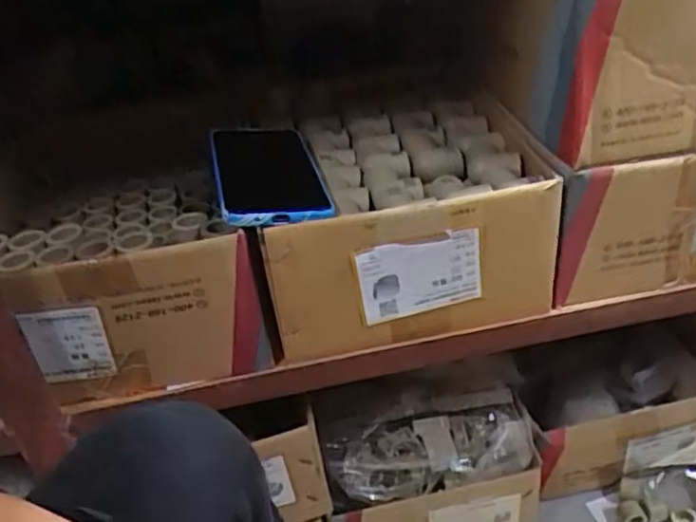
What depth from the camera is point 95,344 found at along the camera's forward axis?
0.46 meters

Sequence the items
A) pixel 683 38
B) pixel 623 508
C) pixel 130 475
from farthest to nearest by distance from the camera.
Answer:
pixel 623 508
pixel 683 38
pixel 130 475

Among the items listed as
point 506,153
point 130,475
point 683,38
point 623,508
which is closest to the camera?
point 130,475

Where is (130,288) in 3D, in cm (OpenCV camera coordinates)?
(-14.2, 1.8, 43.7)

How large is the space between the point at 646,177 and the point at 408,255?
0.589 feet

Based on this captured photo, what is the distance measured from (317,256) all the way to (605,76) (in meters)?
0.22

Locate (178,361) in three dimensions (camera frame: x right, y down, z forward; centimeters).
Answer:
(-12.0, 7.1, 47.4)

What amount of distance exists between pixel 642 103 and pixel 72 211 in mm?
471

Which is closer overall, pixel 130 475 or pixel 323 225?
pixel 130 475

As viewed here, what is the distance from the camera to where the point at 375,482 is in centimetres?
66.8

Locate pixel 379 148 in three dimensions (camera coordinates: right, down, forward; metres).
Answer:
(0.026, -0.094, 0.558)

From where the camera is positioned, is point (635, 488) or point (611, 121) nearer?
point (611, 121)

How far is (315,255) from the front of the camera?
45.6 centimetres

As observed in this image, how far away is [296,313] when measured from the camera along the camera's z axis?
0.49 meters

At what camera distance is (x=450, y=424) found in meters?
0.72

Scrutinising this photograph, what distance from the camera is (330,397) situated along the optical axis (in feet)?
2.29

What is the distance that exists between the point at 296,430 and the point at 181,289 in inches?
7.43

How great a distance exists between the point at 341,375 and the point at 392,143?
7.66 inches

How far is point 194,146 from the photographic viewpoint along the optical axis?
0.62 metres

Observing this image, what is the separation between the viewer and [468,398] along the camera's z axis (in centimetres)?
69.8

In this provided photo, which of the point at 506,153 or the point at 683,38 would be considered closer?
the point at 683,38

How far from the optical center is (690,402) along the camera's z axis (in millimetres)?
715

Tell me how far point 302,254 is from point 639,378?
1.716ft
